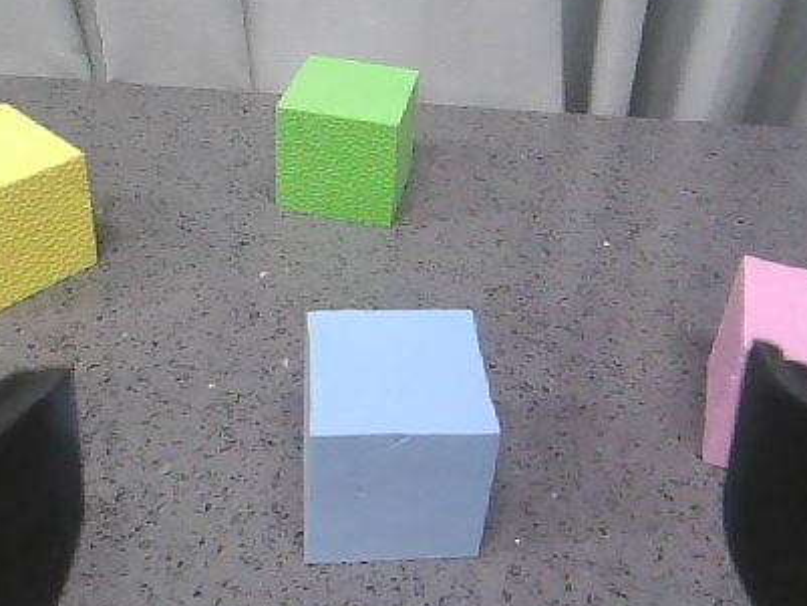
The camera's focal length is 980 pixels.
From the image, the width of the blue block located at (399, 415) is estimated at 6 centimetres.
